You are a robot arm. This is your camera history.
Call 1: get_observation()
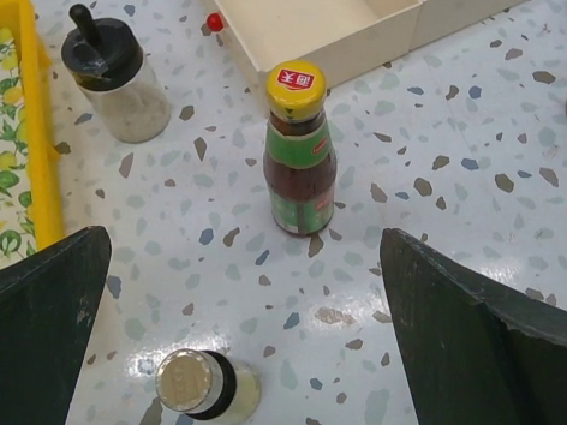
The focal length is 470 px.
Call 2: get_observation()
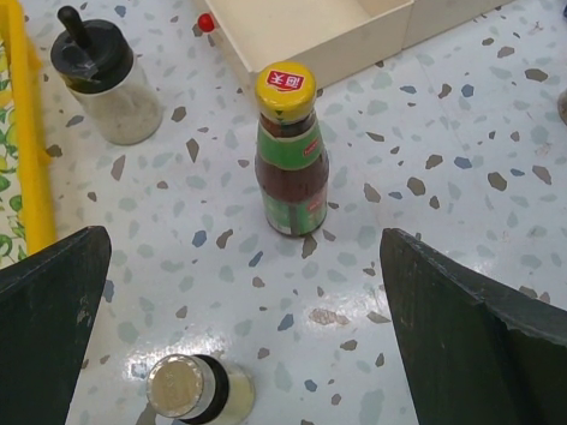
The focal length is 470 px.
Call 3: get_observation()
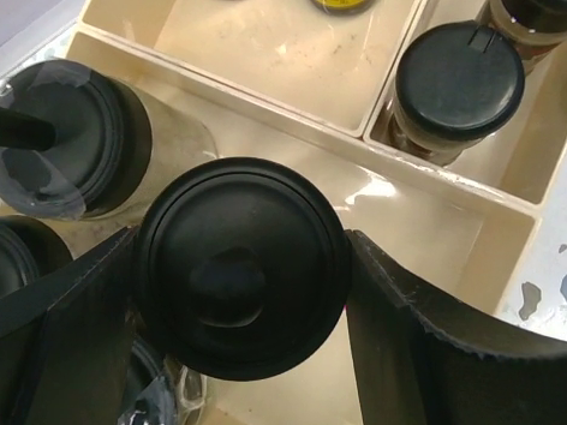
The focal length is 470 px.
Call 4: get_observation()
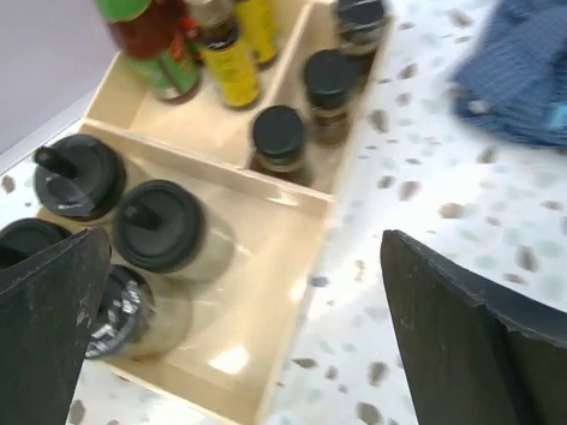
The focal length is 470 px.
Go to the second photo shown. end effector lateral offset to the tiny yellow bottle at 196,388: 2.6 cm left
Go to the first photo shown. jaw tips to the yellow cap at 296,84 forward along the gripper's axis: 11.6 cm
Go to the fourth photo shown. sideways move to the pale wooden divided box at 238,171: 1.5 cm left
